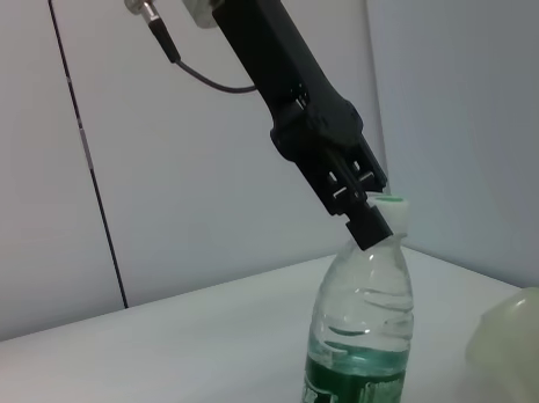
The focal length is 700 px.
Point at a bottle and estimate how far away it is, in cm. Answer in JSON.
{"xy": [362, 315], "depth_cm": 39.7}
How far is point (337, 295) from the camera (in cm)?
40.2
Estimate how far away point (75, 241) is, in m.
0.810
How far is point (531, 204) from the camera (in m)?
0.692
